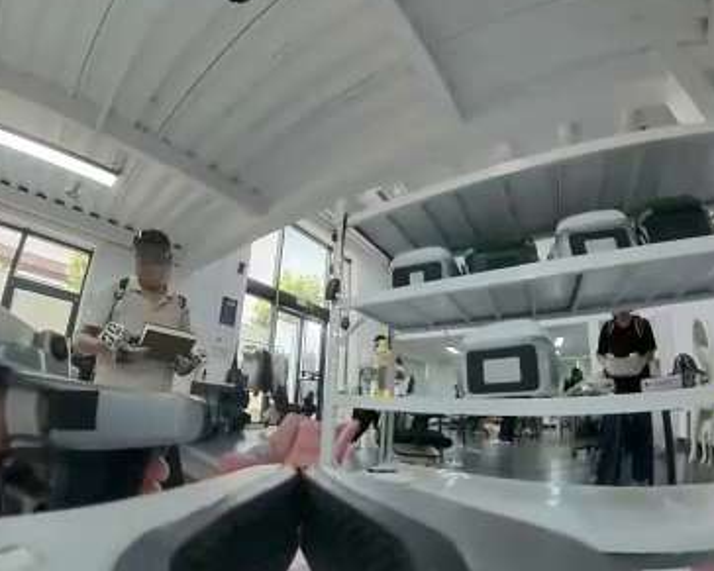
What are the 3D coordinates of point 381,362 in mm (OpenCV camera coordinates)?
(114, 336, 1288)

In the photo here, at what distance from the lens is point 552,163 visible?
1.129 metres

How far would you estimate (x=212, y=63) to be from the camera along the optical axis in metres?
1.713

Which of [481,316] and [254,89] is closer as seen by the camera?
[481,316]

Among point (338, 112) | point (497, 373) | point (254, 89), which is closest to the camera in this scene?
point (497, 373)

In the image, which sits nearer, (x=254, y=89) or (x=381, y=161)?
(x=254, y=89)

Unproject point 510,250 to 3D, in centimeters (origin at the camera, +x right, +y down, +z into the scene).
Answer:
(68.7, -16.6, 129.7)

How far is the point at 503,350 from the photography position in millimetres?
1015

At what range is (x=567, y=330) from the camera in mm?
7022

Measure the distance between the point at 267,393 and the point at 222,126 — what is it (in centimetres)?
484.5

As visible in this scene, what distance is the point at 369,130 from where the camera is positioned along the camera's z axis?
7.998ft

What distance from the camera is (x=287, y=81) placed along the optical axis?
6.398 feet

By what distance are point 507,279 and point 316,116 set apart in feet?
6.572

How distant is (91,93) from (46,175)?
167.2cm

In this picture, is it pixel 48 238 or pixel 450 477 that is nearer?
pixel 450 477

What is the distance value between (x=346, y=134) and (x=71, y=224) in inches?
150.28

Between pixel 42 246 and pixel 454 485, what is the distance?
5.592 meters

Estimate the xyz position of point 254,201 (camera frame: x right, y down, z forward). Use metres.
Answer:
(-1.124, -0.972, 3.160)

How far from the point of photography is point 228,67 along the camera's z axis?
1.767 meters

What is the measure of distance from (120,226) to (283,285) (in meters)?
3.756

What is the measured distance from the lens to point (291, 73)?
189.2 cm

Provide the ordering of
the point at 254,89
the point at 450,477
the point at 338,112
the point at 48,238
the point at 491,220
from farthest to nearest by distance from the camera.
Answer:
1. the point at 48,238
2. the point at 338,112
3. the point at 254,89
4. the point at 491,220
5. the point at 450,477

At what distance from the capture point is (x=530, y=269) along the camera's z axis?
3.362 feet
